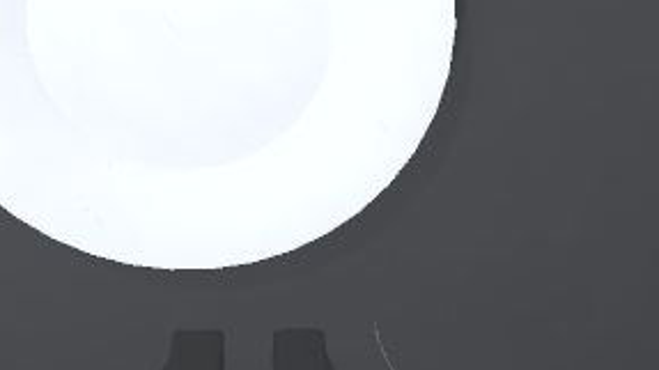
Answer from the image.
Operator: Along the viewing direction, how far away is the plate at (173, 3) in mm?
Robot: It's 275 millimeters away.
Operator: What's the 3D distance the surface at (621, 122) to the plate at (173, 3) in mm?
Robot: About 200 millimeters.
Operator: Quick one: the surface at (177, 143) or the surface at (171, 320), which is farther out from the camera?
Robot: The surface at (171, 320), it's more distant.
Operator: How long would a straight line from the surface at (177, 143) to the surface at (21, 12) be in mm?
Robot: Around 82 millimeters.
